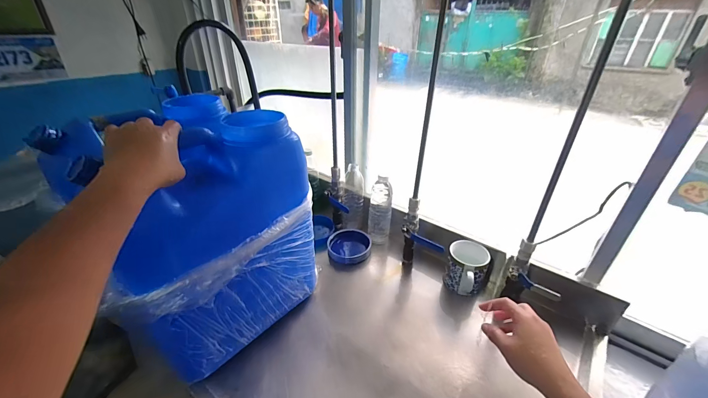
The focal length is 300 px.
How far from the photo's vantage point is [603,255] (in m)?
0.614

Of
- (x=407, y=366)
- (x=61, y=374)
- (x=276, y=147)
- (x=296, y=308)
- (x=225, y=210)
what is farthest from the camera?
(x=296, y=308)

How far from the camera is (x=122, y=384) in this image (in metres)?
1.379

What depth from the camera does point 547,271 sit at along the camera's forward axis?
66.2 cm

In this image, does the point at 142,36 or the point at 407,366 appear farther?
the point at 142,36

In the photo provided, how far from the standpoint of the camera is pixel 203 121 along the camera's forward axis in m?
0.639

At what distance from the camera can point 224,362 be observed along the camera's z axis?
22.06 inches

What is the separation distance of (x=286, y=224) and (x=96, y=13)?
44.13 inches

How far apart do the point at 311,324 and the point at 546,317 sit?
53.8 centimetres

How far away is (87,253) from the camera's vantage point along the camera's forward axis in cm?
24.9

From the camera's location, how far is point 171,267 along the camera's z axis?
16.25 inches

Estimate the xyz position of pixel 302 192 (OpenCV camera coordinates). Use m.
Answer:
(-0.096, -0.012, 0.556)

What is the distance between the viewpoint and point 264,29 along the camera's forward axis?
7.735 feet

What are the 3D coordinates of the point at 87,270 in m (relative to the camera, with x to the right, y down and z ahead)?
(-0.217, 0.058, 0.246)

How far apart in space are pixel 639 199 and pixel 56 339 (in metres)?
0.798

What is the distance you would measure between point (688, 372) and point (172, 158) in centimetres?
65.4

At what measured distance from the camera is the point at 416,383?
0.551 m

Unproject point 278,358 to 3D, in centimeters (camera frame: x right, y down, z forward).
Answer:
(-15.0, 31.6, 59.8)

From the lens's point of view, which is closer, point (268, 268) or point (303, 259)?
point (268, 268)

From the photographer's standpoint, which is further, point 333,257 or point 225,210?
point 333,257

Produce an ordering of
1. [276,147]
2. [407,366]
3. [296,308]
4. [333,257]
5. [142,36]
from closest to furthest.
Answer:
1. [276,147]
2. [407,366]
3. [296,308]
4. [333,257]
5. [142,36]

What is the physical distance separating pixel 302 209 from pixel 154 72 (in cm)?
104.6

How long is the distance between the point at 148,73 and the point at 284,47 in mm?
571
